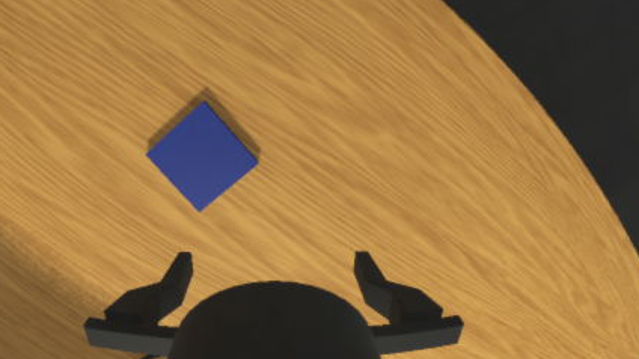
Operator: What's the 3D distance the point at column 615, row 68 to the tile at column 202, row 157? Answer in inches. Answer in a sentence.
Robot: Measured in 3D, the distance from the point at column 615, row 68 to the tile at column 202, row 157 is 66.0 in.
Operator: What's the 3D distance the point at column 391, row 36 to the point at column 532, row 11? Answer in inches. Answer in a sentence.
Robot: Measured in 3D, the distance from the point at column 391, row 36 to the point at column 532, row 11 is 45.6 in.
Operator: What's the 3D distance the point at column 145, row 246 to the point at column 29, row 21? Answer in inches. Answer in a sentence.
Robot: Measured in 3D, the distance from the point at column 145, row 246 to the point at column 29, row 21 is 7.6 in.
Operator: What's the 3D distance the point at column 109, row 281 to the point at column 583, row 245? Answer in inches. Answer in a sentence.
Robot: Measured in 3D, the distance from the point at column 109, row 281 to the point at column 583, row 245 is 18.2 in.
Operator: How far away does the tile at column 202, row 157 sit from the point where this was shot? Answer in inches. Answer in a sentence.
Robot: The tile at column 202, row 157 appears at a camera distance of 9.3 in.
